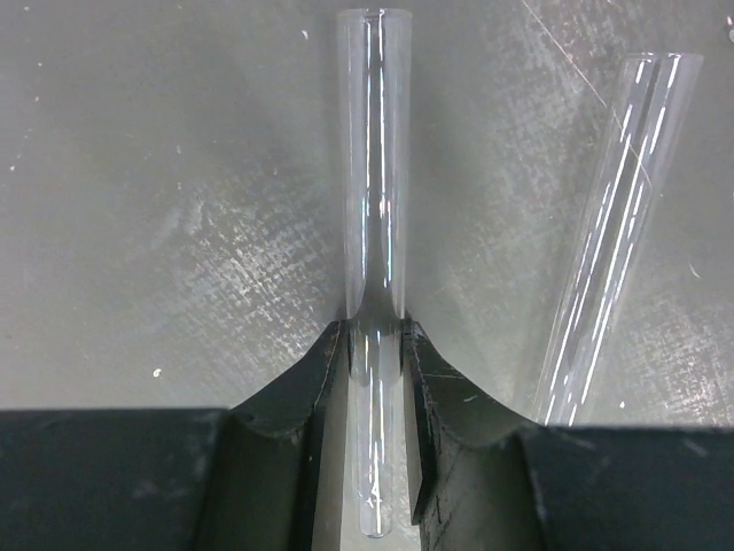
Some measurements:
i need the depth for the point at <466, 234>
5.4 inches
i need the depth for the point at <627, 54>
4.6 inches
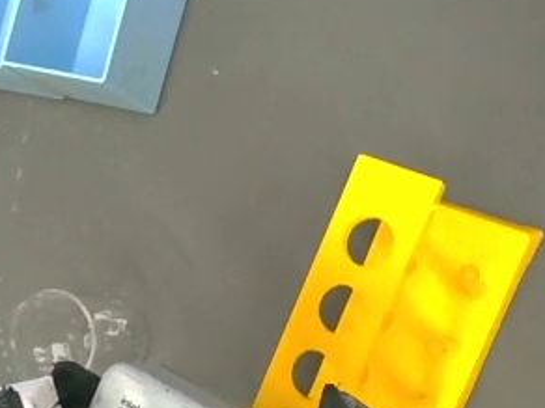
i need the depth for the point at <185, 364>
17.4 inches
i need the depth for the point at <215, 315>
17.3 inches
